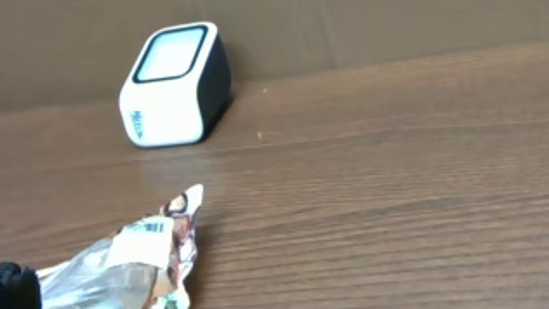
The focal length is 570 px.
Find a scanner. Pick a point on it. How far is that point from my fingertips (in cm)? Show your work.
Where the fingertips would meet: pixel (325, 294), depth: about 9.5 cm
Scanner: pixel (176, 85), depth: about 55.9 cm
Ahead = object depth - fingertip depth = 55.9 - 9.5 = 46.4 cm
Right of the fingertips: about -14.9 cm
Down from the fingertips: about -3.7 cm
Total distance = sqrt(ahead^2 + right^2 + down^2) = sqrt(46.4^2 + (-14.9)^2 + (-3.7)^2) = 48.9 cm
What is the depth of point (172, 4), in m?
0.677
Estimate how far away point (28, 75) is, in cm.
78.2
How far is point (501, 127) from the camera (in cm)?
47.3
